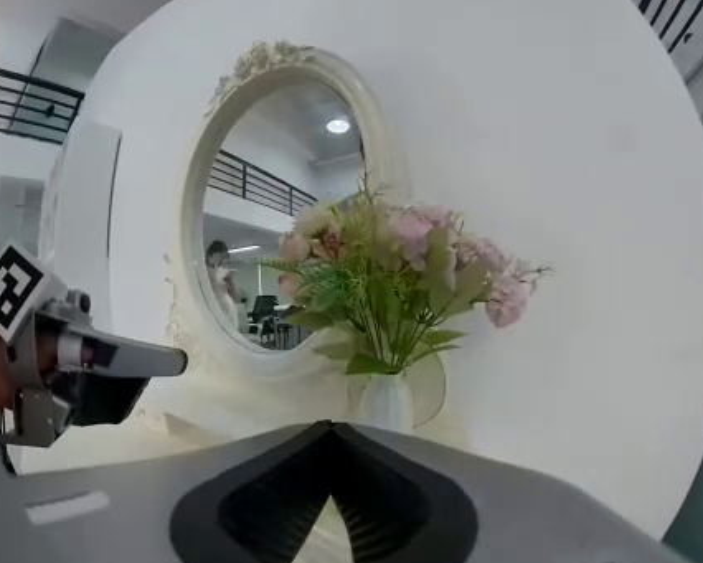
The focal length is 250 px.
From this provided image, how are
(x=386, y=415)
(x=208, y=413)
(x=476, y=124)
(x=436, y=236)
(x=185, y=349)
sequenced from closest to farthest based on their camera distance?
(x=436, y=236) → (x=386, y=415) → (x=476, y=124) → (x=208, y=413) → (x=185, y=349)

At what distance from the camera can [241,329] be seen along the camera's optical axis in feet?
1.607

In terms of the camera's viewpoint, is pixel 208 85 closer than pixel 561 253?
No

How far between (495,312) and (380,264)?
0.352 feet

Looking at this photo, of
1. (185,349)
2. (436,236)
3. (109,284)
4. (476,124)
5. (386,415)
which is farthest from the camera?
(109,284)

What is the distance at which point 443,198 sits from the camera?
32.0 centimetres

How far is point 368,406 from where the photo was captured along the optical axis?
0.254 meters

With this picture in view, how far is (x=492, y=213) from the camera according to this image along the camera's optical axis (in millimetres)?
304

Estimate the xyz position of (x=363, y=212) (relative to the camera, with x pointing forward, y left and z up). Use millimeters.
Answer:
(220, -11, 62)

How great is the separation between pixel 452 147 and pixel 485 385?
1.071 feet

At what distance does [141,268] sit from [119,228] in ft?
1.147

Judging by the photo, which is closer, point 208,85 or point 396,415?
point 396,415

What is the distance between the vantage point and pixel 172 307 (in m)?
0.535

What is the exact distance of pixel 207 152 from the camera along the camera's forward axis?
523 mm

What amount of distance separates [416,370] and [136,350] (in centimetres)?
32.0

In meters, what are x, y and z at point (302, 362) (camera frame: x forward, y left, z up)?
(0.381, 0.078, -0.129)

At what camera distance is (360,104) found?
340 mm

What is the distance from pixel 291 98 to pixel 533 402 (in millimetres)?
671

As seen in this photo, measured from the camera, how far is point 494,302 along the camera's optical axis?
7.73 inches

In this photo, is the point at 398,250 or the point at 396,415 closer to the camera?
the point at 398,250

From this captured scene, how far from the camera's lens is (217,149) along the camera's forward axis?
53.3cm

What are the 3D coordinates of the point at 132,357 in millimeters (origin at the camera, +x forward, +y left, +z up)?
(150, 172, -57)

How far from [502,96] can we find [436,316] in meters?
0.343
